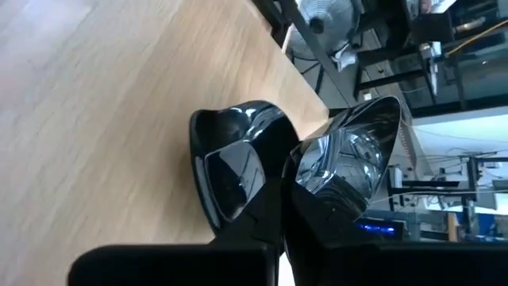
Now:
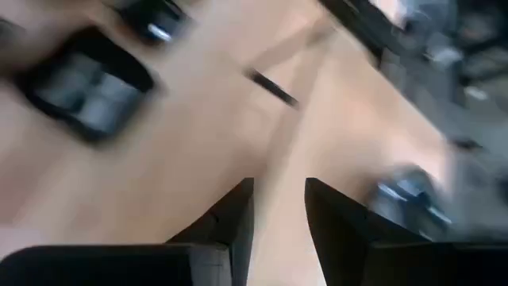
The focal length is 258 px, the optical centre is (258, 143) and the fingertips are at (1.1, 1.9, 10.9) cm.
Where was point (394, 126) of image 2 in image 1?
[266, 82]
